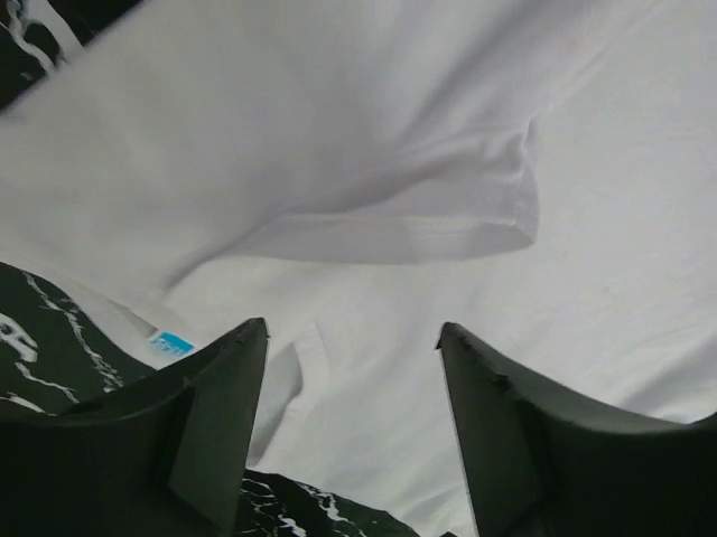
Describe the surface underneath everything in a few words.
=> dark green-black surface with white, marble-like veins
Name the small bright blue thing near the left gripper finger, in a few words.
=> a small blue tag or label
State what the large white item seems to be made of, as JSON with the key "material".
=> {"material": "fabric"}
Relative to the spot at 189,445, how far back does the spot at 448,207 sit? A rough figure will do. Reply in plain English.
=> Close to 11 cm.
